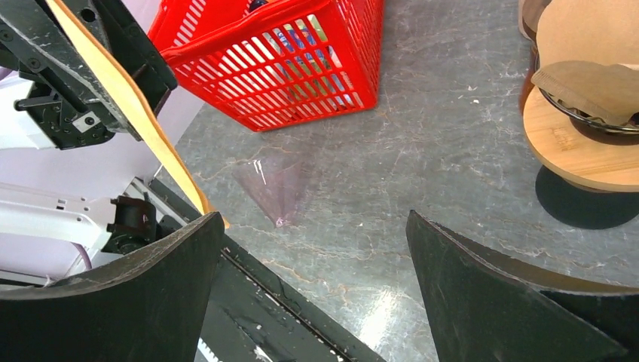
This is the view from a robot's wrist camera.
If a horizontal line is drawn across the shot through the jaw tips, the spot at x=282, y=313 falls below it.
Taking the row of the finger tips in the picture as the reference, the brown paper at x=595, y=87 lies above it.
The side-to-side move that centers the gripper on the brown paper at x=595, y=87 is 0.155 meters to the right.
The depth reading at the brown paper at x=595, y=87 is 0.177 meters.
